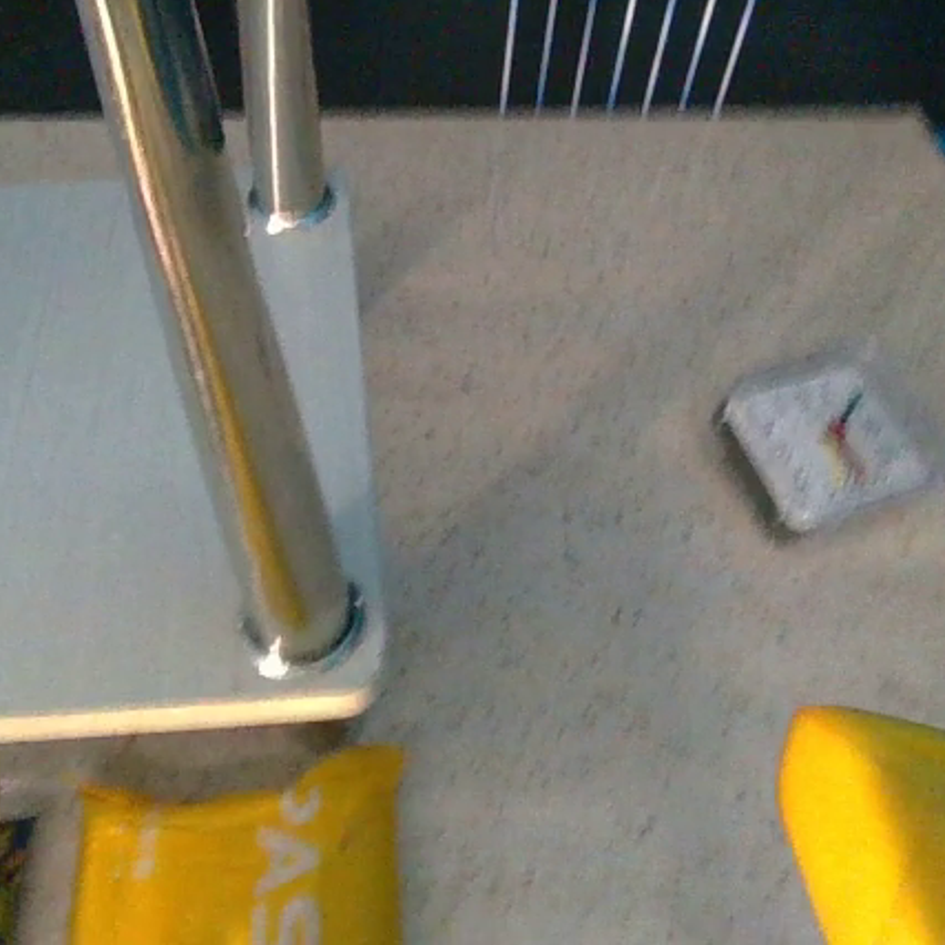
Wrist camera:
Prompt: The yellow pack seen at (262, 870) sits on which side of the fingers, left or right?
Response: Left

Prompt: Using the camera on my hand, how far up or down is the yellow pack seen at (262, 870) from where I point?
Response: Down: 4.7 inches

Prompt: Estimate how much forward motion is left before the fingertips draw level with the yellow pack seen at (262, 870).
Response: 3.0 inches

